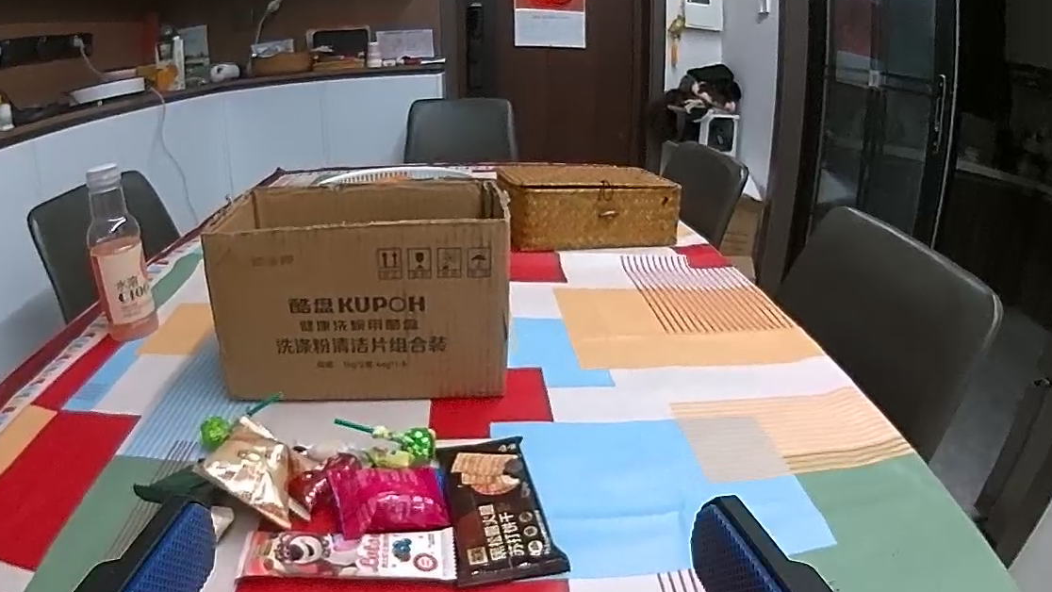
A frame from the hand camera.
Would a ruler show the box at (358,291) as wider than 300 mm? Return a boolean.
false
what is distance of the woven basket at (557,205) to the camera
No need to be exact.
roughly 778 mm
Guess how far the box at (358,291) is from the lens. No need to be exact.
roughly 423 mm
